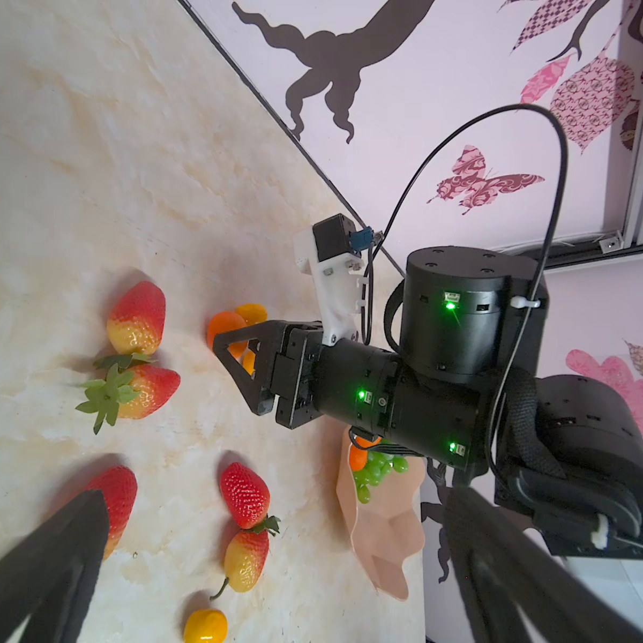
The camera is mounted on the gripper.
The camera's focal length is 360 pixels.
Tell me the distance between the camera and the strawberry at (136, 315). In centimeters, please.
The strawberry at (136, 315) appears at a camera distance of 24.9 cm.
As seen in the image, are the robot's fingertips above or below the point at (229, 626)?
In the image, the robot's fingertips are above the point at (229, 626).
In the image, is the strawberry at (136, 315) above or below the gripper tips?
In the image, the strawberry at (136, 315) is above the gripper tips.
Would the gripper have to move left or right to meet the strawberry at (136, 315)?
Aligning the TCP with the strawberry at (136, 315) requires a shift to the left.
